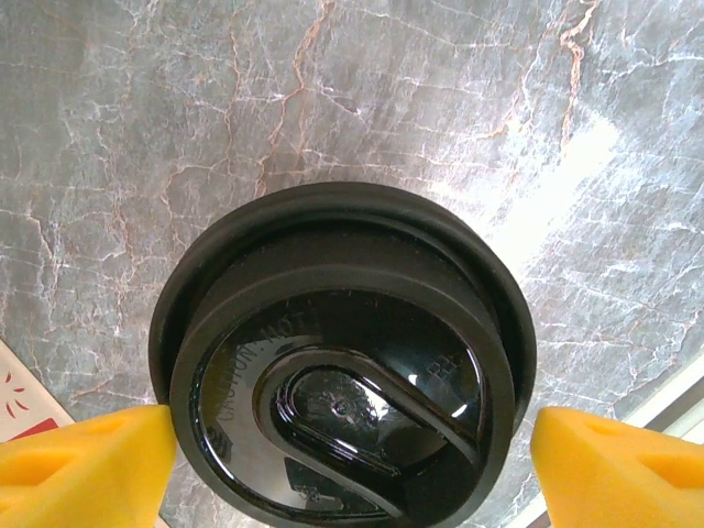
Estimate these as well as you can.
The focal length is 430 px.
1. Work out which of point [327, 164] and the takeout coffee seen at [342, 364] is closer to the camera.
the takeout coffee seen at [342, 364]
2. What is the direct line distance between point [17, 106] and the takeout coffee seen at [342, 364]? [centimeters]
17.0 cm
3. From this vantage point, how far off is point [161, 512]? [centimeters]
24.1 cm
4. Camera-to-point [378, 308] range? [centimeters]
8.8 cm
5. Depth reading at point [367, 196]? [centimeters]
9.4 cm
6. Give me the depth of point [158, 350]. [centimeters]
10.3 cm
7. Not the pixel distance, the real one: how far is point [378, 308] from point [158, 350]? [centimeters]
5.5 cm
